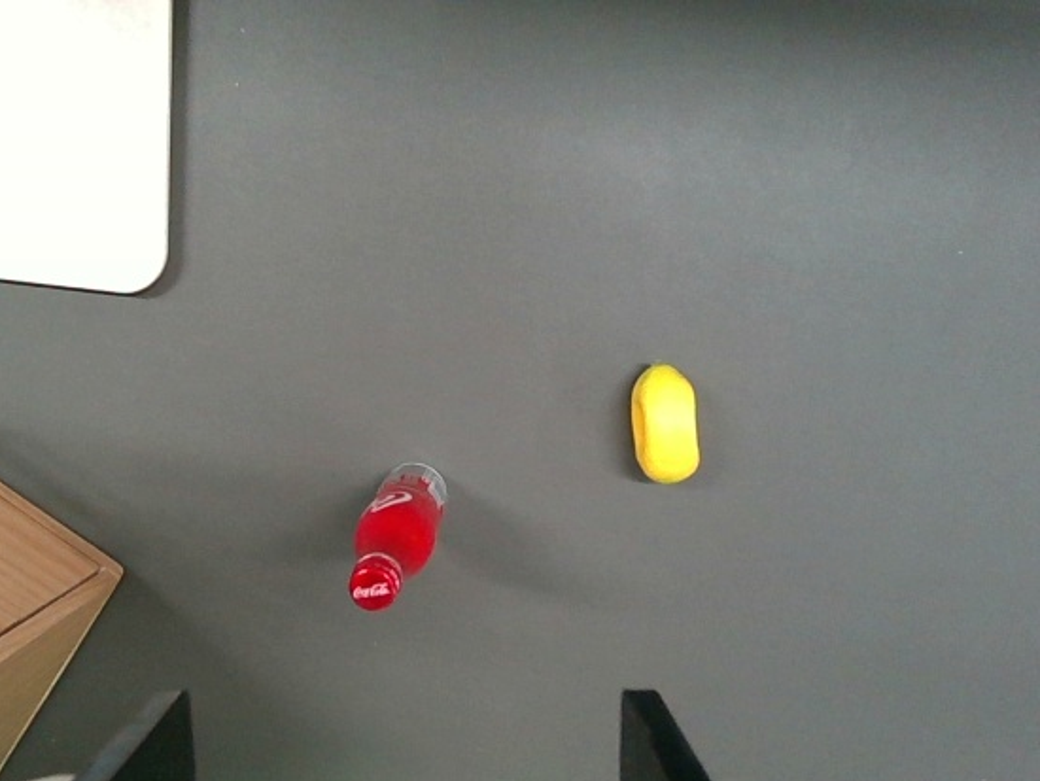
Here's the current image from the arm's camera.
If this photo is mirrored horizontally, which side of the coke bottle at (x=399, y=539) will the yellow lemon be on, right or left? Left.
If a divider were set up midway between the yellow lemon and the coke bottle at (x=399, y=539), which compartment would the coke bottle at (x=399, y=539) end up in, from the camera's view: right or left? Left.
